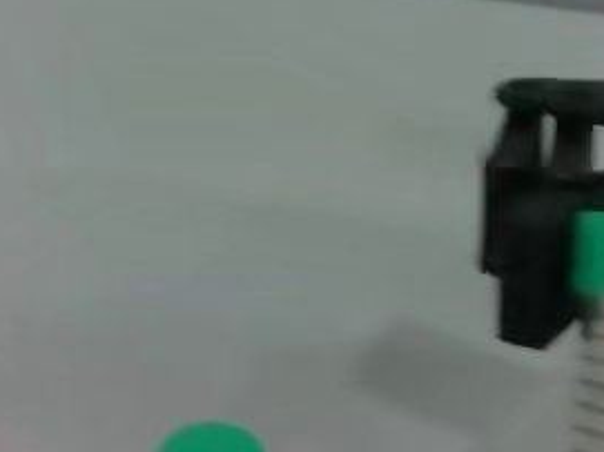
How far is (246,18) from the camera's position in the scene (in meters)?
0.698

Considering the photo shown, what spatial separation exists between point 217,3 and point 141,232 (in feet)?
0.749

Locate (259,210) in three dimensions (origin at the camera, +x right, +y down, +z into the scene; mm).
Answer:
(-17, -6, 542)

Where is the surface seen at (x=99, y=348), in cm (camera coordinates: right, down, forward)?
(-6.8, 4.1, 45.6)

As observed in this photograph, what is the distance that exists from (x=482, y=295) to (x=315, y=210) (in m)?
0.078

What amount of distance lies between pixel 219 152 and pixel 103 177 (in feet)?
0.178

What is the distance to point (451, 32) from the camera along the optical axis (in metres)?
0.714

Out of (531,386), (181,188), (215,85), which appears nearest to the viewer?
(531,386)

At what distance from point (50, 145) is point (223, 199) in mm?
79

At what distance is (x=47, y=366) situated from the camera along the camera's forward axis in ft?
1.460

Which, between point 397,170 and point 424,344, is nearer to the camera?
point 424,344

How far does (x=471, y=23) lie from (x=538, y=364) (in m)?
0.293

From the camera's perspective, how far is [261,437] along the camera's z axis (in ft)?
1.410

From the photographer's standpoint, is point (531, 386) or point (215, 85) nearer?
point (531, 386)

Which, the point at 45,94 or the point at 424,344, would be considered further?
the point at 45,94

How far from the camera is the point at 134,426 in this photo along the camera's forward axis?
16.81 inches

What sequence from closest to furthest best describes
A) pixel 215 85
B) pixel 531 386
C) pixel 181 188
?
pixel 531 386, pixel 181 188, pixel 215 85

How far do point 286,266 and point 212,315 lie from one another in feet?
0.143

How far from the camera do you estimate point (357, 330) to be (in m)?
0.484

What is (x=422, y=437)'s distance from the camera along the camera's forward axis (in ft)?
1.444

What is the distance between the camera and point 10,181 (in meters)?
0.536

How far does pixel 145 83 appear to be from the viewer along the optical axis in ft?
2.037

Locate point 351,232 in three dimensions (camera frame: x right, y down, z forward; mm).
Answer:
(19, 3, 536)
